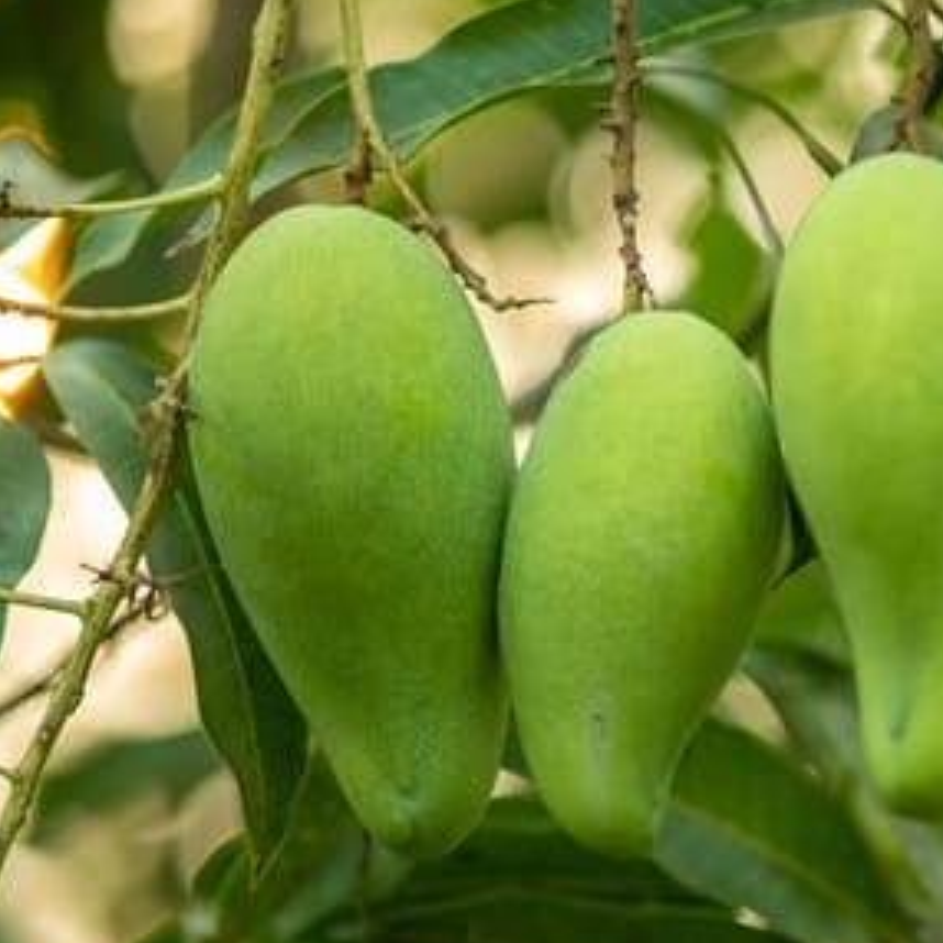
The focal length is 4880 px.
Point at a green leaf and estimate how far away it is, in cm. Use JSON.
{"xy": [189, 578], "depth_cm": 108.2}
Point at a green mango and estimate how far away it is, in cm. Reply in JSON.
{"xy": [928, 466], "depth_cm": 94.9}
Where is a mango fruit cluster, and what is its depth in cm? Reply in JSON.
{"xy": [644, 506], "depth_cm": 97.0}
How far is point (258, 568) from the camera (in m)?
0.990
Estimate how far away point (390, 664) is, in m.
0.984
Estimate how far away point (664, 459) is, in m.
0.972
